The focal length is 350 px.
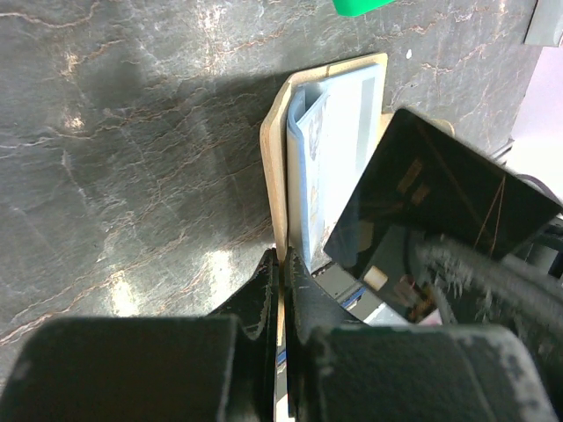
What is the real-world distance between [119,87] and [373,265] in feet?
0.387

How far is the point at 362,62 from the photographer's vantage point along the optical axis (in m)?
0.201

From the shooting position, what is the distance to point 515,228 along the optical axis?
4.04 inches

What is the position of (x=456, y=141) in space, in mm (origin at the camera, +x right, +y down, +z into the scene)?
(51, -21, 103)

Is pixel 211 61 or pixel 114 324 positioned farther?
pixel 211 61

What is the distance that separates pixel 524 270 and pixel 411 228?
0.125 feet

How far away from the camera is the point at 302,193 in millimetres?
127

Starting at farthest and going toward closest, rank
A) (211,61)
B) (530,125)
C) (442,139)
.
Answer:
1. (530,125)
2. (211,61)
3. (442,139)

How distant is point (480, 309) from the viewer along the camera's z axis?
0.113 metres

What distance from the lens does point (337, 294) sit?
30.5 cm

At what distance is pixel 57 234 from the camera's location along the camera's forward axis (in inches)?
4.55

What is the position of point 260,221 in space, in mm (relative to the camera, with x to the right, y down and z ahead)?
(-14, 5, 191)

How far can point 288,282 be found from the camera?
0.339ft

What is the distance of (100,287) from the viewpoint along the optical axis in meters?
0.135

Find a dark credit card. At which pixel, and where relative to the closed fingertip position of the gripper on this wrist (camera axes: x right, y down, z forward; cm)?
(440, 207), offset (5.4, -2.1, -3.4)

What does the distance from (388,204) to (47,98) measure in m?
0.115

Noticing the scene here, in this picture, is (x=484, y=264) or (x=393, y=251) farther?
(x=393, y=251)

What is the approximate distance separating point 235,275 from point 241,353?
15.7cm
